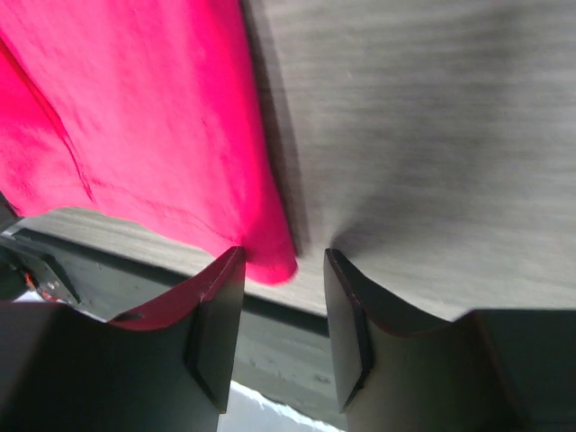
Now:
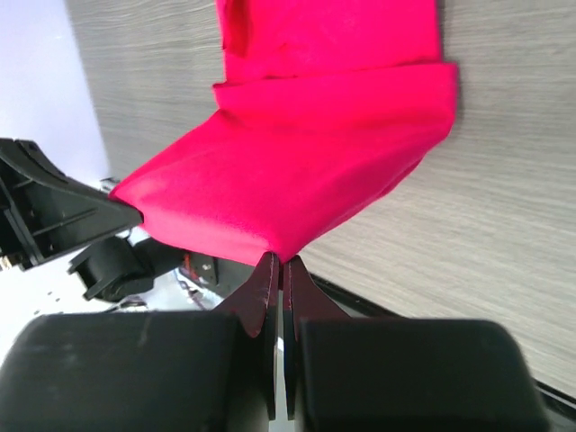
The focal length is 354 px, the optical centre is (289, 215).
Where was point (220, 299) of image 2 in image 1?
[100, 318]
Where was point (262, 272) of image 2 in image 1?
on the gripper
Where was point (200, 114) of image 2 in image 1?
out of view
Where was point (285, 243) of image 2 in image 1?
moved
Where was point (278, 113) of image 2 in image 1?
out of view
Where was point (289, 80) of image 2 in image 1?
out of view
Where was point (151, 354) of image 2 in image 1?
on the gripper
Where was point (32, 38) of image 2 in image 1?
out of view
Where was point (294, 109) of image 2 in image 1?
out of view
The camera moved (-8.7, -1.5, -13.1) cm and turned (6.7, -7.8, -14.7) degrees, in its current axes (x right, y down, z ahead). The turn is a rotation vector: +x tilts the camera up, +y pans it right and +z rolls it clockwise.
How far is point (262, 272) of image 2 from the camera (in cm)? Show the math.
In image 1: it moves with the camera, so can't triangulate
Depth ≈ 11.2 cm
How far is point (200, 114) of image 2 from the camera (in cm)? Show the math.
In image 1: out of view, so can't triangulate
Depth ≈ 41.6 cm
